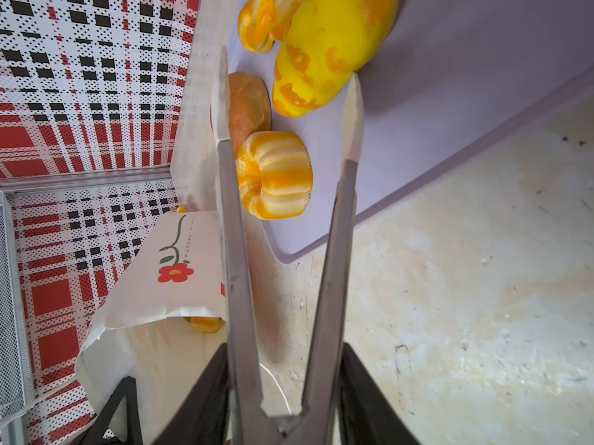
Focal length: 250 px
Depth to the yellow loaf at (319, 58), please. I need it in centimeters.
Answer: 15.9 centimeters.
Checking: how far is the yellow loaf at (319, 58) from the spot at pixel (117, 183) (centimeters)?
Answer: 80.7 centimeters.
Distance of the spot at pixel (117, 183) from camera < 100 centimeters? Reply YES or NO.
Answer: YES.
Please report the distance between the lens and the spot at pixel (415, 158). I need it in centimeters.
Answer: 16.7 centimeters.
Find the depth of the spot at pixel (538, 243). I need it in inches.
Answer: 5.2 inches.
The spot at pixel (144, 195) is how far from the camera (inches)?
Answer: 30.5 inches.
